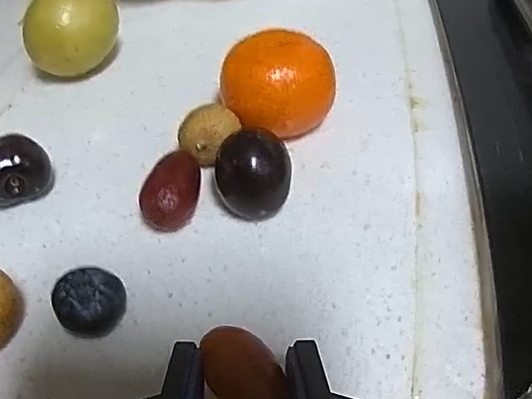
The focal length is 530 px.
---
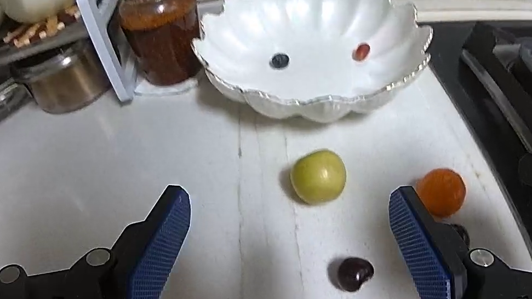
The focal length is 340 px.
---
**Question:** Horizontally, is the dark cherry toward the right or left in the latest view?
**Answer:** right

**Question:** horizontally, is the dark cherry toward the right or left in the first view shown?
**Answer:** left

